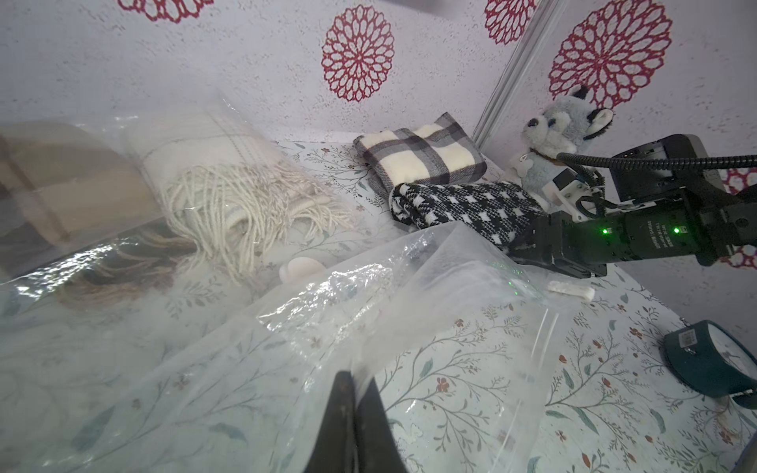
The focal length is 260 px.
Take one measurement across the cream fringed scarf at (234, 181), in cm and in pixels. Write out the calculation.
Actual size ~ 17.5 cm
Edges: (185, 236), (271, 143)
Apparent size = sqrt((271 - 185)**2 + (236 - 143)**2) = 127 px
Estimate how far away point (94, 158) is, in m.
0.293
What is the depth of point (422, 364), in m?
0.292
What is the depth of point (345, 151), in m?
0.590
